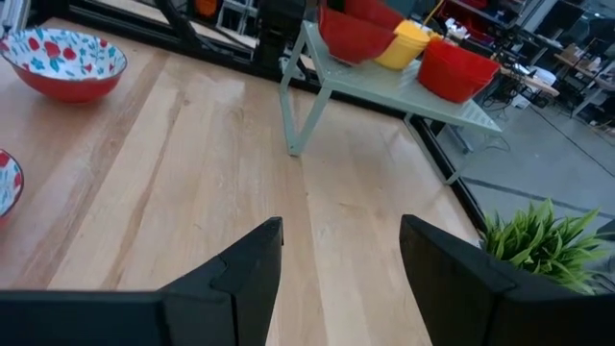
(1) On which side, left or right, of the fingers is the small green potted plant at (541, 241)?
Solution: right
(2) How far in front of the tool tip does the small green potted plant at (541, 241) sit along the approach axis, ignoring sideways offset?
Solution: 17.2 cm
